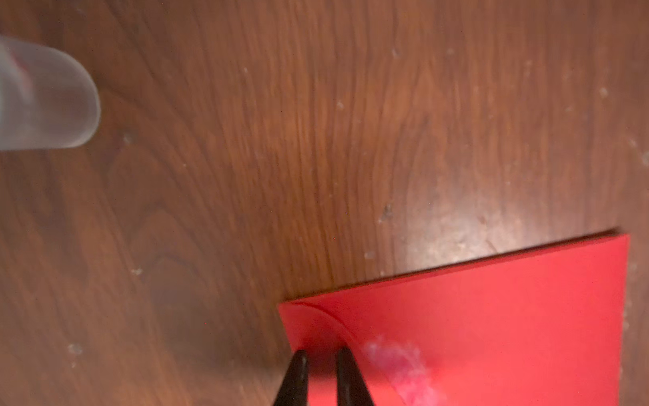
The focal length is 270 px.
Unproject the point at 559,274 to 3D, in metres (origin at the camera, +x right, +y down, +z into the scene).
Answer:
(0.074, 0.021, 0.084)

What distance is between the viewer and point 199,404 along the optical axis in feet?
0.362

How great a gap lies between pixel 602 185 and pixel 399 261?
2.43 inches

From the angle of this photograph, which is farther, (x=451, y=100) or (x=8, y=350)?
(x=8, y=350)

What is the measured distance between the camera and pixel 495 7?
7.0cm

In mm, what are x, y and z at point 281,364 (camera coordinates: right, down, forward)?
(-16, 57, 102)

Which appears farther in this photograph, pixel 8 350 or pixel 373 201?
pixel 8 350

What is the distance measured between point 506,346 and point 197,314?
10.9 cm

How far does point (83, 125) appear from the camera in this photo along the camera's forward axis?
78 millimetres

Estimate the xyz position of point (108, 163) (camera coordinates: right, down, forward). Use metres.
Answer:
(-0.069, -0.012, 0.086)

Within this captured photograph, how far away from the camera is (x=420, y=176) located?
0.081 meters

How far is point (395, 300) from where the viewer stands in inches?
3.53

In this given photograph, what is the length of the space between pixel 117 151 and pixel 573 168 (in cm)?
13.7

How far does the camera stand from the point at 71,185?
0.291 ft

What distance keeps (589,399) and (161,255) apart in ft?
0.525

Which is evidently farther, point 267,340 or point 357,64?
point 267,340

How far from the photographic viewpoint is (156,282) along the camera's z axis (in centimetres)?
9.6

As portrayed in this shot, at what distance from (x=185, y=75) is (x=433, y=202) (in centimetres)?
8.2

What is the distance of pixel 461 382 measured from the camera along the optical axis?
0.097 m

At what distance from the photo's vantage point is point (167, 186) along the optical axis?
0.284ft

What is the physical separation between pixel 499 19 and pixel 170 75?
3.63 inches
